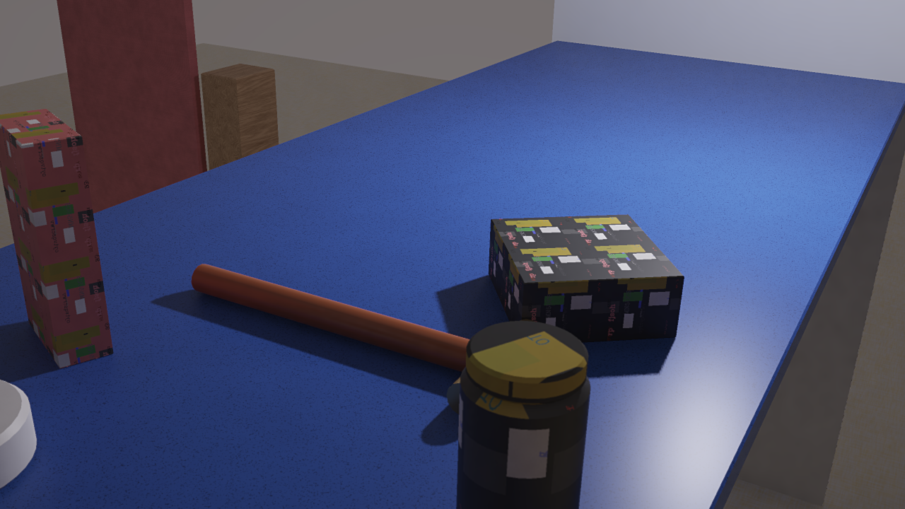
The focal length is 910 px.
Please identify which of the box @ column 585, row 276 and pixel column 541, row 476 is nearest the camera.

Pixel column 541, row 476

Give me the difference in range between the hammer @ column 338, row 319 and the jar @ column 522, row 418, the first being farther. In meters, please.

0.289 meters

Compute the depth of pixel column 8, row 469 in camera coordinates. In meters, please.

0.549 meters

